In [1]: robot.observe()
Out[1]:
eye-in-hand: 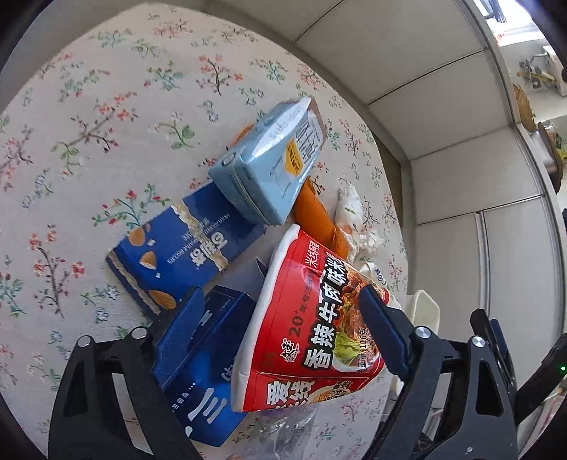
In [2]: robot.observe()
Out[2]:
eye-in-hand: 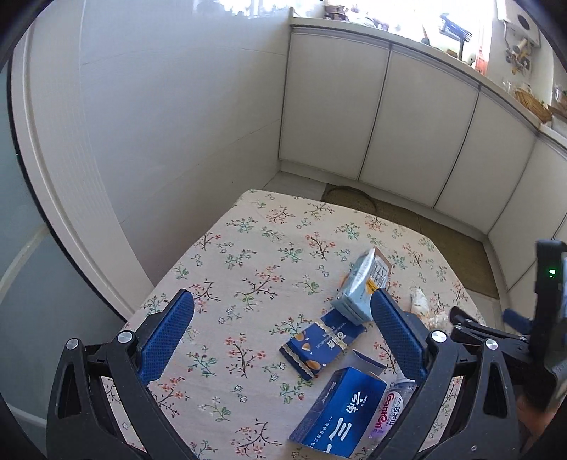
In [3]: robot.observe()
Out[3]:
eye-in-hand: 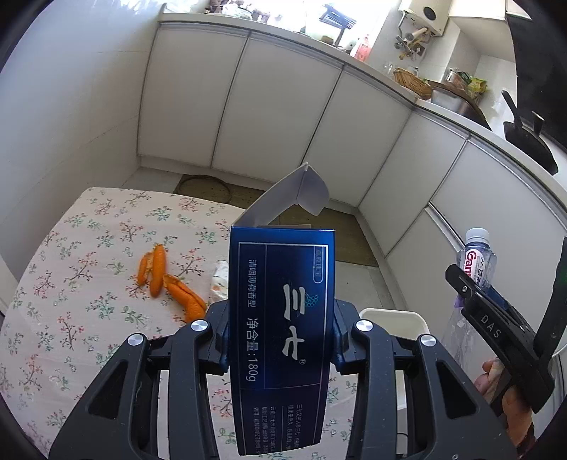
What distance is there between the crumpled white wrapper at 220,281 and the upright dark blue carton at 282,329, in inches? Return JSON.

{"estimate_in": 10.0}

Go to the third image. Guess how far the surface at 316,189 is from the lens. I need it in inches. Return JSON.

{"estimate_in": 4.6}

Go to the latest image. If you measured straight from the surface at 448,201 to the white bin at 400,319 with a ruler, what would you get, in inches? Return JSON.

{"estimate_in": 18.5}

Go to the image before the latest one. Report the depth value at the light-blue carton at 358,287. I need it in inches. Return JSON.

{"estimate_in": 10.1}

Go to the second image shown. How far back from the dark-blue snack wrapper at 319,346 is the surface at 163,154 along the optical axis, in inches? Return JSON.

{"estimate_in": 5.6}

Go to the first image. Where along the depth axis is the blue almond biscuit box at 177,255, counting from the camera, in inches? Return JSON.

{"estimate_in": 4.8}

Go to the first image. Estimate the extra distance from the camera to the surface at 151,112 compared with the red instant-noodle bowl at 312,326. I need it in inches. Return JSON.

{"estimate_in": 1.1}

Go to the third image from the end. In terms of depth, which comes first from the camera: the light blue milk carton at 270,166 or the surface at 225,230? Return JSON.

{"estimate": "light blue milk carton at 270,166"}

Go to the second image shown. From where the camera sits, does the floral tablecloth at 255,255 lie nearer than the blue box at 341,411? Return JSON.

{"estimate": false}

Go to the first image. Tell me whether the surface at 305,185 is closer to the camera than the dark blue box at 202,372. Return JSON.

{"estimate": false}

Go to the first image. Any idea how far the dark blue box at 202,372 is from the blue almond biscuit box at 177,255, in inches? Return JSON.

{"estimate_in": 2.8}

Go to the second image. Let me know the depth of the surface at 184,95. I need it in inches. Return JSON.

{"estimate_in": 14.2}

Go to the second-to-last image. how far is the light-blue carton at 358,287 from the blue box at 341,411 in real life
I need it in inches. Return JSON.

{"estimate_in": 6.0}

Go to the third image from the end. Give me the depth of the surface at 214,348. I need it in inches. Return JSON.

{"estimate_in": 4.1}

